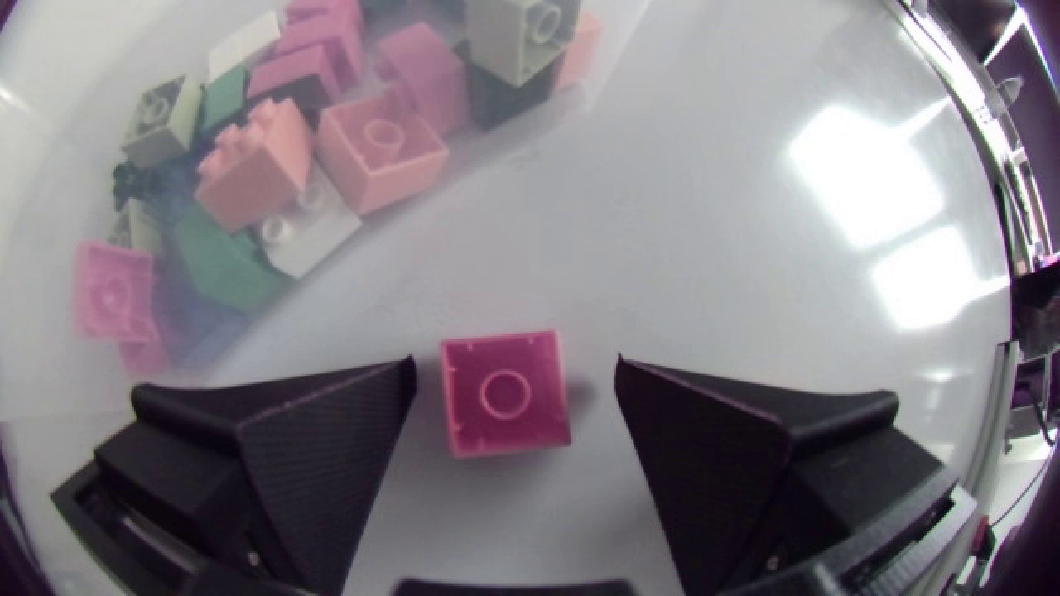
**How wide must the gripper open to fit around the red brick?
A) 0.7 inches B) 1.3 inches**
B) 1.3 inches

